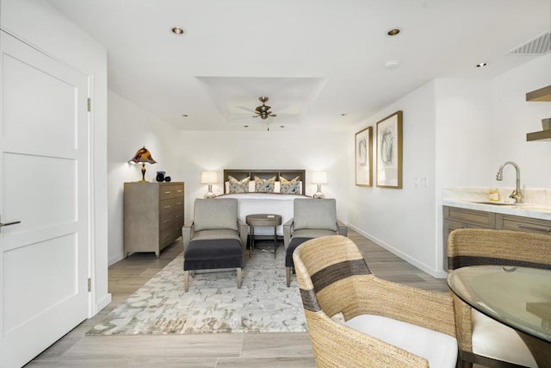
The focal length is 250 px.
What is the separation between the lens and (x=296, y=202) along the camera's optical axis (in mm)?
3582

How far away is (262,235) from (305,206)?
121 centimetres

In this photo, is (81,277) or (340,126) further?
(340,126)

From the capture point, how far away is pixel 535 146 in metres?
2.55

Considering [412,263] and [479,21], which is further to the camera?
[412,263]

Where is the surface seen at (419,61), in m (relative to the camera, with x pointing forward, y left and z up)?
(2.57, -1.51, 1.28)

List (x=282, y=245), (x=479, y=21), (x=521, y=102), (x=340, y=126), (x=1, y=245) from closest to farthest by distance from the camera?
(x=1, y=245)
(x=479, y=21)
(x=521, y=102)
(x=282, y=245)
(x=340, y=126)

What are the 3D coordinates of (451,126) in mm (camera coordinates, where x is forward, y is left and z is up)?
(3062, -2188, 717)

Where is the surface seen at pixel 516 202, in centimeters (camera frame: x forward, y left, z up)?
(265, -260, -20)

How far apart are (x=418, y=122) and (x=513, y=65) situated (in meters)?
1.04

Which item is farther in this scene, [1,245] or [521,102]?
[521,102]

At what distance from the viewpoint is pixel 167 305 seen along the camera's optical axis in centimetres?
234

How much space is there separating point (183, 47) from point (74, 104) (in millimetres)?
1047

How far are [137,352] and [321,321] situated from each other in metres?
1.60

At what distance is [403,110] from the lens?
3.75 meters

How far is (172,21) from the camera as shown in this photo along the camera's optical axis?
76.2 inches

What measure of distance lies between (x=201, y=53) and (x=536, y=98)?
3.09 metres

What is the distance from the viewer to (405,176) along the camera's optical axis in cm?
371

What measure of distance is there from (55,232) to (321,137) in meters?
5.75

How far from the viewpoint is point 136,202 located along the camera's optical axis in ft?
12.2

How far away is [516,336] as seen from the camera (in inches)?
40.3

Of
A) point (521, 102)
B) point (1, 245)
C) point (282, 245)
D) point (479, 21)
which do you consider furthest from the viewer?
point (282, 245)

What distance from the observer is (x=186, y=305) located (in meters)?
2.34
